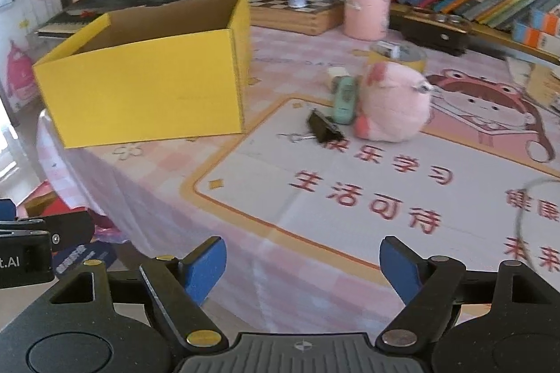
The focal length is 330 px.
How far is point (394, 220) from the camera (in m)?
0.267
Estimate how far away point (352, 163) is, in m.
0.322
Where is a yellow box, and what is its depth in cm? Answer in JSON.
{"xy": [166, 71], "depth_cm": 30.1}
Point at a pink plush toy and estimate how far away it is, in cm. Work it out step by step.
Location: (393, 97)
Endpoints: (389, 141), (400, 64)
Apparent span = √((400 − 389)² + (141 − 64)²) = 78 px
Real span ≈ 7.9 cm
Distance = focal length × real span ÷ apparent span = 330 × 7.9 ÷ 78 = 33.4 cm
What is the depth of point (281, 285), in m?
0.244
